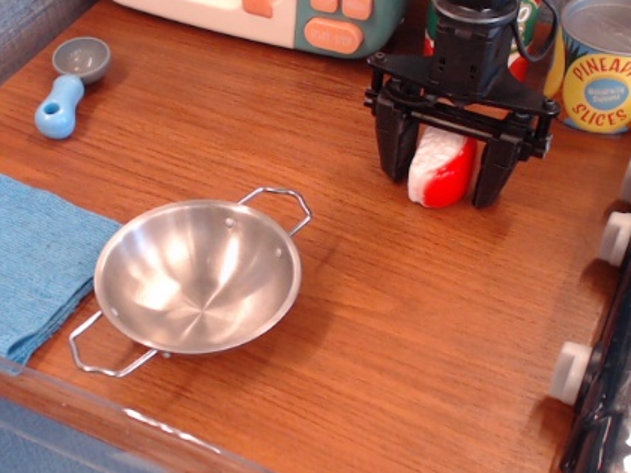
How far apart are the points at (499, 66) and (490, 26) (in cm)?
4.7
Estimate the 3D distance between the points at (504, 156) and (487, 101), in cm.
3.0
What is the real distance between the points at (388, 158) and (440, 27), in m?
0.086
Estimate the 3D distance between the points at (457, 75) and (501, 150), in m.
0.045
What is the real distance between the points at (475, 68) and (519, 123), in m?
0.038
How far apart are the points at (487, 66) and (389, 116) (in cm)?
6.1
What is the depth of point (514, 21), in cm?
47.0
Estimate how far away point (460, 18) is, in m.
0.433
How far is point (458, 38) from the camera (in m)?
0.448
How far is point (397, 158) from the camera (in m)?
0.511
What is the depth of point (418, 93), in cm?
50.2
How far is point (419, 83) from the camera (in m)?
0.476
